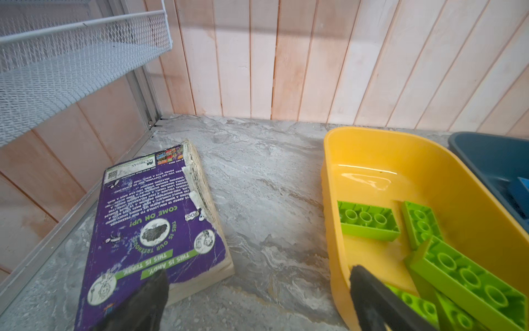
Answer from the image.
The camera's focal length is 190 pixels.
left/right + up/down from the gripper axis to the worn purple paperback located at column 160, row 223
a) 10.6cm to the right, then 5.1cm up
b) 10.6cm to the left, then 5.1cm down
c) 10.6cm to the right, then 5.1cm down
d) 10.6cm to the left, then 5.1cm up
b
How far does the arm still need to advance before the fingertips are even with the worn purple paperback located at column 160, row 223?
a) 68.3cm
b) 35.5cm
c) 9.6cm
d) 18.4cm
c
